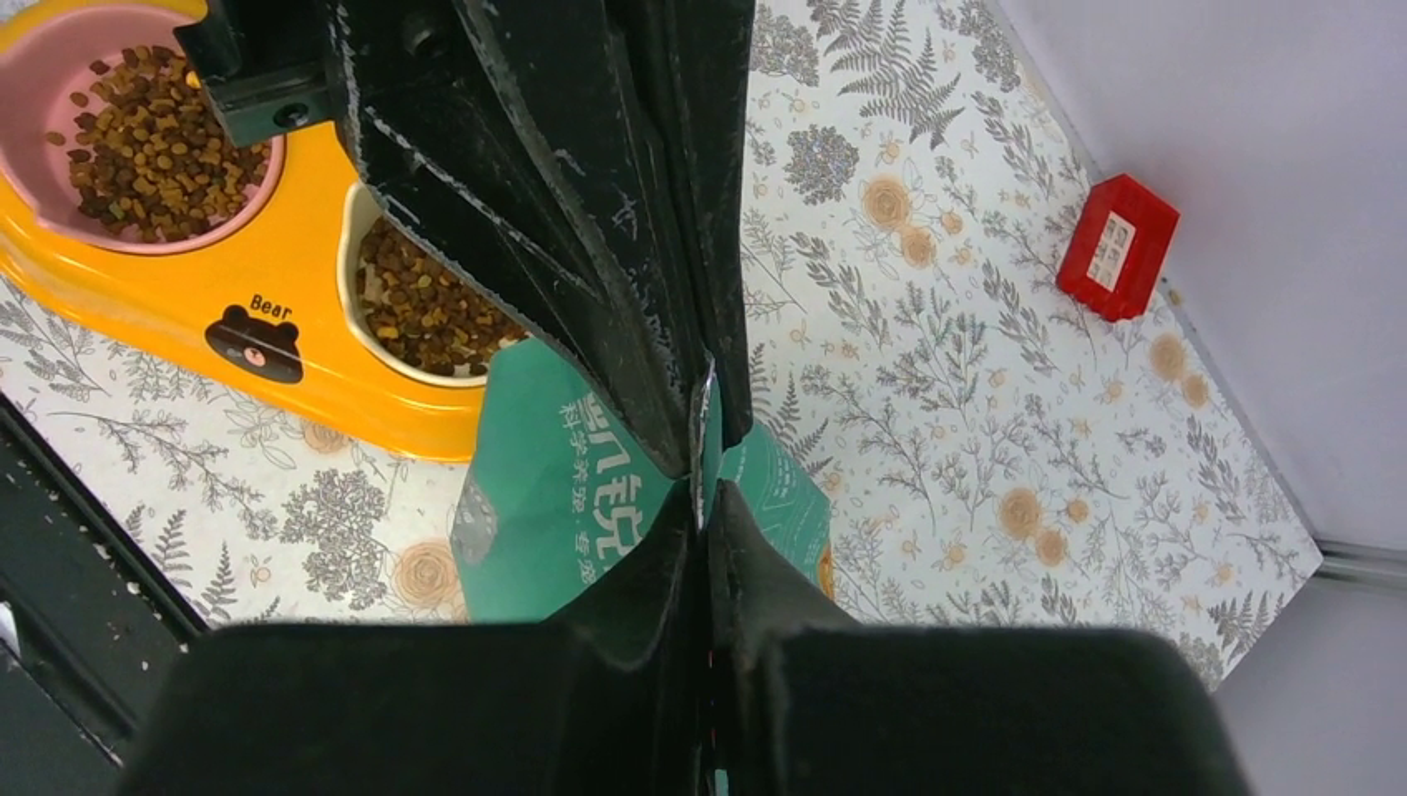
the red box at pixel (1115,252) est. width	7.4 cm.
the red box at pixel (1115,252) long side	11.0 cm.
measured depth of the kibble at pixel (153,189)	38.3 cm.
